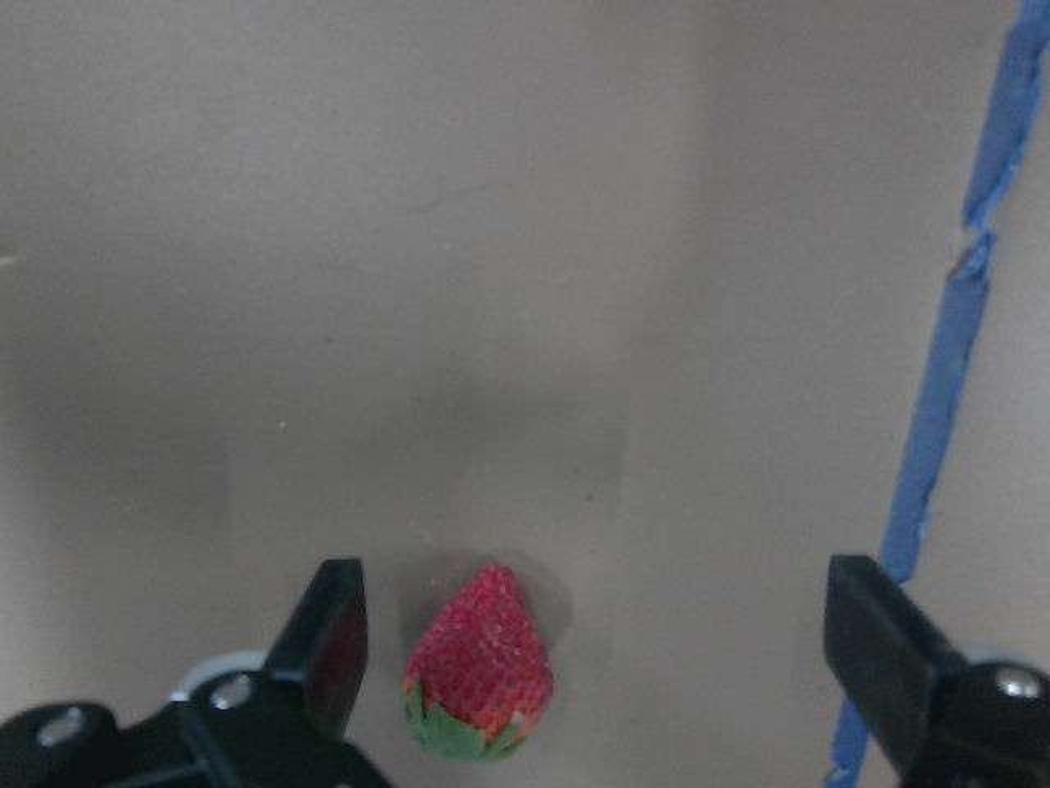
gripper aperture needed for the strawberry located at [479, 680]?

2.9 cm

